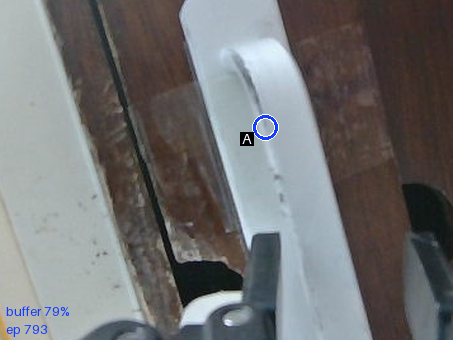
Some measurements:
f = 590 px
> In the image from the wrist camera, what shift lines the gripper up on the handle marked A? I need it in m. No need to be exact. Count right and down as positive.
[-0.02, -0.03]
